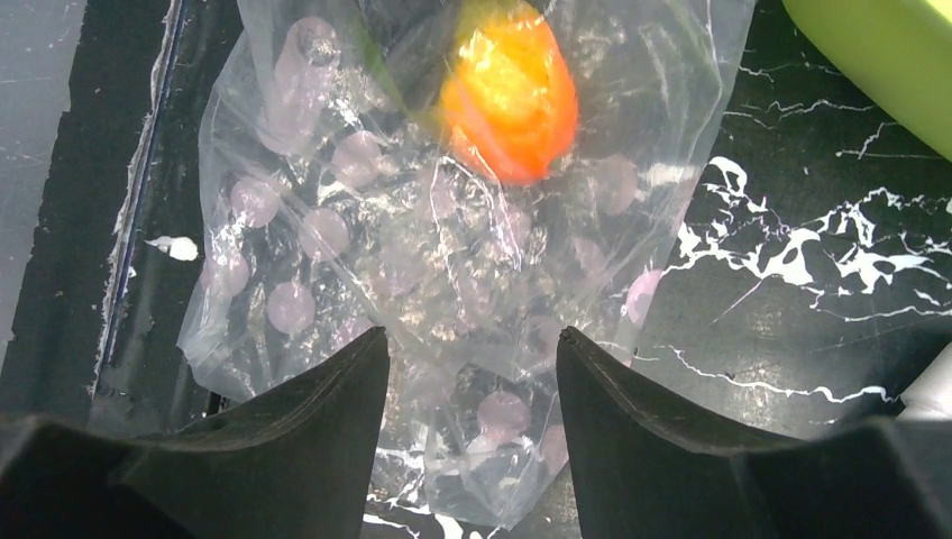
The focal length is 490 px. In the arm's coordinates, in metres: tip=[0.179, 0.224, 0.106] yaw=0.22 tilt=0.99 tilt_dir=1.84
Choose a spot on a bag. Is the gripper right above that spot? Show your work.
Bag: at (365, 240)
Spot straight below the gripper: (484, 333)
Offset right in the image ≈ -0.062 m
Offset up in the image ≈ 0.048 m
Image right, in the arm's axes = (cos(yaw), sin(yaw)) = (cos(0.22), sin(0.22)) = (0.976, 0.218)
Image up, in the arm's axes = (-sin(yaw), cos(yaw)) = (-0.218, 0.976)
Move = offset right × image right + offset up × image up = -0.062 × (0.976, 0.218) + 0.048 × (-0.218, 0.976) = (-0.071, 0.033) m
Goal = tip + move = (0.179, 0.224) + (-0.071, 0.033) = (0.108, 0.257) m
Length of the move = √((-0.071)² + 0.033²) = 0.078 m
Lined up (within 0.02 m)? 0.078 ≥ 0.02, so no
